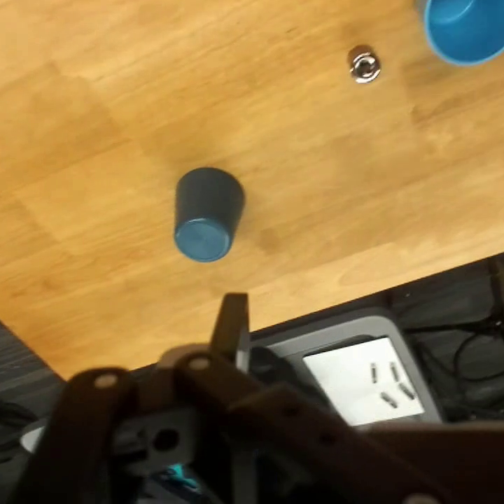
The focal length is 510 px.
(1) If the dark cup at (208, 190) were spun around to face directly away from the light-blue cup at (472, 26), which side of the picture would it be facing, right or left?
Solution: left
(2) For a person facing the camera, which one is on their left, the light-blue cup at (472, 26) or the dark cup at (208, 190)?
Solution: the light-blue cup
